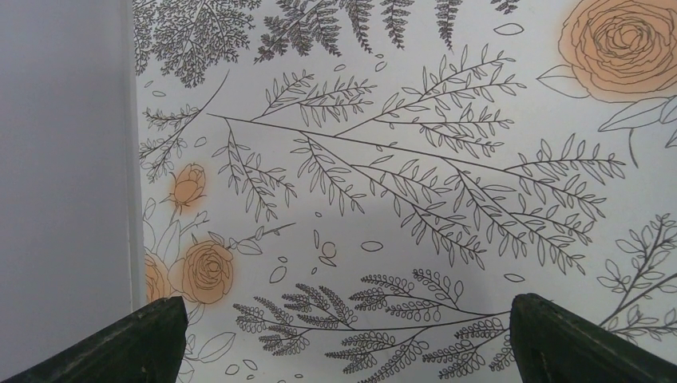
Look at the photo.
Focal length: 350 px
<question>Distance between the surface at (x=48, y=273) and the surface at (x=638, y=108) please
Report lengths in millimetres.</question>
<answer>240</answer>
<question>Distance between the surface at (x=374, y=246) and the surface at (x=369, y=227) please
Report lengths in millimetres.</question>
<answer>7</answer>
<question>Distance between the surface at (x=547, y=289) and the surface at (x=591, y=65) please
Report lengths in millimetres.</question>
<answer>73</answer>
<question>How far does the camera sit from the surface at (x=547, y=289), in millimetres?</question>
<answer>105</answer>
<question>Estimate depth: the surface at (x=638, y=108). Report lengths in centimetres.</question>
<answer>10.4</answer>
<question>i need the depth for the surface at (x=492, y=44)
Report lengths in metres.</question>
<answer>0.121</answer>
